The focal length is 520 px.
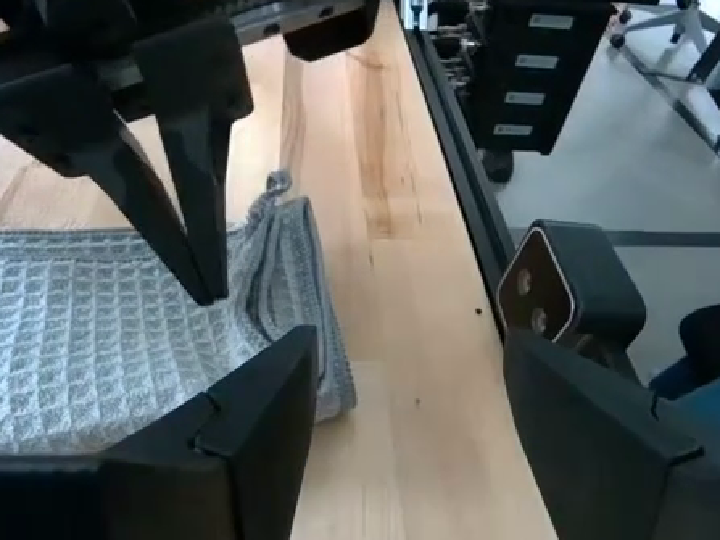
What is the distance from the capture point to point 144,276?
251 millimetres

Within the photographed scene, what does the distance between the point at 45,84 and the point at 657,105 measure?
8.817 ft

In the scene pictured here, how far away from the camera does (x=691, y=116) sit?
2232mm

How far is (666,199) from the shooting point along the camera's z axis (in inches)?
69.99

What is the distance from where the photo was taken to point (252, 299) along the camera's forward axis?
0.785 ft

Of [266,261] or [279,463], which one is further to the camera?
[266,261]

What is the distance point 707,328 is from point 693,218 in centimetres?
127.0

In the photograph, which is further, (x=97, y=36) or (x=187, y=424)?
(x=97, y=36)

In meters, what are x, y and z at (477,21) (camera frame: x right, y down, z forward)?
(0.125, -0.264, 0.550)

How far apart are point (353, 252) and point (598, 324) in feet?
0.463

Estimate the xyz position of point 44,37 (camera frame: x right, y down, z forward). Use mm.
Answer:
(-89, -65, 146)

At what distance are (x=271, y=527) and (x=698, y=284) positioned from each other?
1.768 metres

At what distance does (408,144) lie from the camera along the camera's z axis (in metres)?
0.405

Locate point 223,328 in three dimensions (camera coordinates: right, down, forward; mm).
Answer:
(-61, 26, 234)

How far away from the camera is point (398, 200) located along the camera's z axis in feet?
1.157

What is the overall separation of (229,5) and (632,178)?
198.2 cm

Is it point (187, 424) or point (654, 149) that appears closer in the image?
point (187, 424)

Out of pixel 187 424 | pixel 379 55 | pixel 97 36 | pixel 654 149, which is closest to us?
pixel 187 424

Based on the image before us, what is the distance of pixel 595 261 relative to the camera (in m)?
0.248

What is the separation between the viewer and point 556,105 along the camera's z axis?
2.001 feet

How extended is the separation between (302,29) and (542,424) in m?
0.157

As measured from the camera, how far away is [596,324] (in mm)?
230

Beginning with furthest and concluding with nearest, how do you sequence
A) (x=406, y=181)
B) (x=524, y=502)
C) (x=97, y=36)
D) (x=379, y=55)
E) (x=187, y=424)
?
(x=379, y=55), (x=406, y=181), (x=524, y=502), (x=97, y=36), (x=187, y=424)
